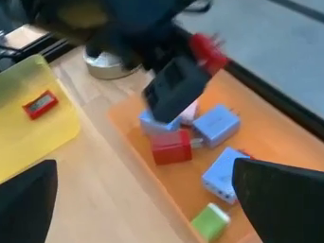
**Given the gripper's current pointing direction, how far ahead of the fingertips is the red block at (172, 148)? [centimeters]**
29.6 centimeters

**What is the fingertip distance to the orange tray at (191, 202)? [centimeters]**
33.6 centimeters

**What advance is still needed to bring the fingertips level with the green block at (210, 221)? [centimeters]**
20.9 centimeters

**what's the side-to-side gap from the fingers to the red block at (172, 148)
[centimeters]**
right by 6.3 centimeters

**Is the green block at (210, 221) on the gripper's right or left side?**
right

